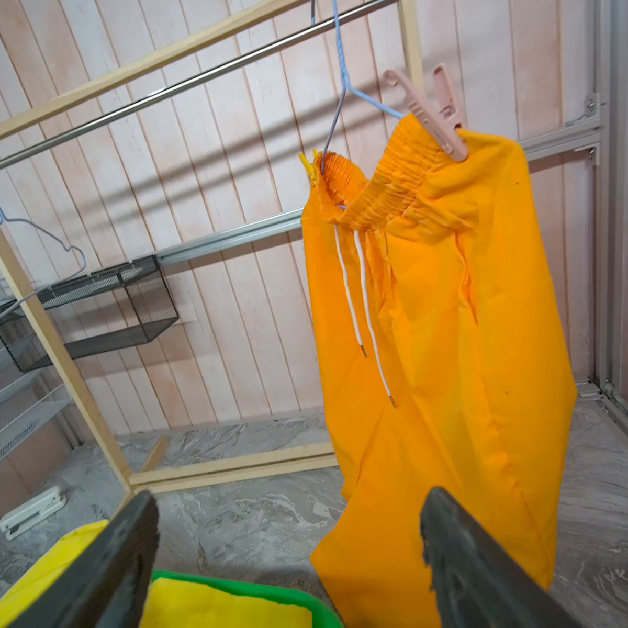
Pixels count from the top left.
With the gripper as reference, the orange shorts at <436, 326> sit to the right.
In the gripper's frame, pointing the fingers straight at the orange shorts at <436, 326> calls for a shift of 0.14 m right and 0.08 m down.
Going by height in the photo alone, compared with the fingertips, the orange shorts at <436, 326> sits higher.
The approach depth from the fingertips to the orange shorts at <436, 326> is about 0.23 m.
